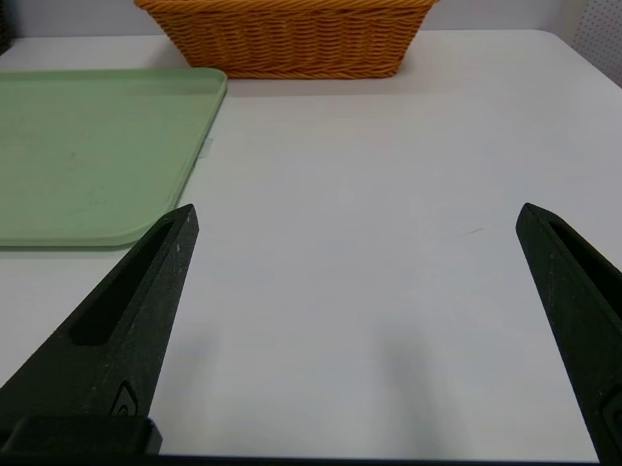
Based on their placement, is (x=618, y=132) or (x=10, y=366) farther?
(x=618, y=132)

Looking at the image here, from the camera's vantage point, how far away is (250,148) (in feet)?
1.13

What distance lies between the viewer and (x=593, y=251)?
10.0cm

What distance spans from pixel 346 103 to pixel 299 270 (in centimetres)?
23.2

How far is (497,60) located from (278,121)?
0.29 meters

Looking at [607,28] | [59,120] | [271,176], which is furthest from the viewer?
[607,28]

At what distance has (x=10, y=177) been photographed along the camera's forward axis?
0.31m

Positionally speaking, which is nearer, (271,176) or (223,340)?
(223,340)

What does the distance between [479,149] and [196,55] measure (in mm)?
302

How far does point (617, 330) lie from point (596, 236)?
0.21m

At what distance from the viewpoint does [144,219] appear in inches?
10.75

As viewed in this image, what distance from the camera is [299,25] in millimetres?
406

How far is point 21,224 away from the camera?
10.72 inches

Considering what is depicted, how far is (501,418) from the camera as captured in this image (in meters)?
0.17

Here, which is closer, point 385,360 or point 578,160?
point 385,360

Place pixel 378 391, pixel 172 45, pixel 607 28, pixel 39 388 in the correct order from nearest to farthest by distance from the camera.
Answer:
pixel 39 388
pixel 378 391
pixel 172 45
pixel 607 28

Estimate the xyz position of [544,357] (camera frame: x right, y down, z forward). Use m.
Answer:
(0.108, 0.058, 0.191)

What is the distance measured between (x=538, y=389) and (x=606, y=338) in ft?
0.37

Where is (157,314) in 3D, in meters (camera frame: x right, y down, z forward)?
(-0.035, 0.019, 0.097)

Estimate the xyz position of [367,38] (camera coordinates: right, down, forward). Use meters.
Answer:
(0.055, -0.192, 0.417)

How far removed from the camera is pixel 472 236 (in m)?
0.26

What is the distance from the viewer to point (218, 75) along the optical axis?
44.2 centimetres

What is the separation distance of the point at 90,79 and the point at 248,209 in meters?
0.29
